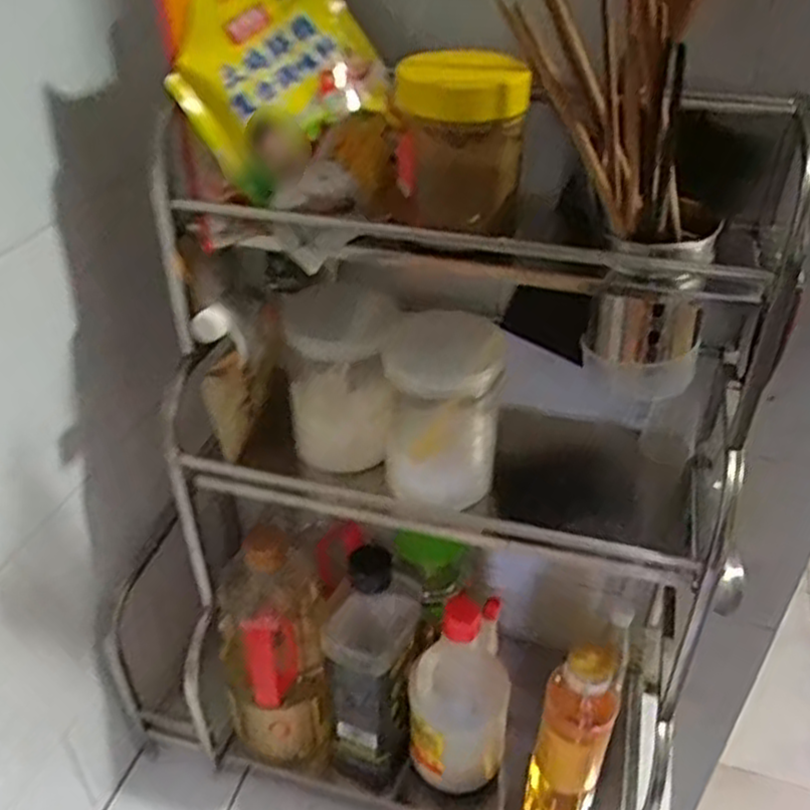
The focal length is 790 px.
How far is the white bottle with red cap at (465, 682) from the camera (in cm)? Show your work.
Opposite edges: (460, 593), (458, 794)
Physical size ≈ 17.5 cm
Apparent size = √((460 - 458)² + (794 - 593)²) = 201 px
Depth = focal length · physical size / apparent size = 790 · 17.5 / 201 = 68.8 cm
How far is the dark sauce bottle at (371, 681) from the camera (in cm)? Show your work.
Opposite edges: (382, 545), (354, 779)
Physical size ≈ 20.5 cm
Apparent size = √((382 - 354)² + (779 - 545)²) = 236 px
Depth = focal length · physical size / apparent size = 790 · 20.5 / 236 = 68.6 cm
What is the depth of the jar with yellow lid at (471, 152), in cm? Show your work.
Opposite edges: (462, 48), (462, 231)
Physical size ≈ 11.2 cm
Apparent size = 231 - 48 = 183 px
Depth = focal length · physical size / apparent size = 790 · 11.2 / 183 = 48.3 cm
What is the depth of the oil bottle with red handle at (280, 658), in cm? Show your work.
Opposite edges: (265, 523), (280, 764)
Physical size ≈ 21.4 cm
Apparent size = √((280 - 265)² + (764 - 523)²) = 241 px
Depth = focal length · physical size / apparent size = 790 · 21.4 / 241 = 70.1 cm
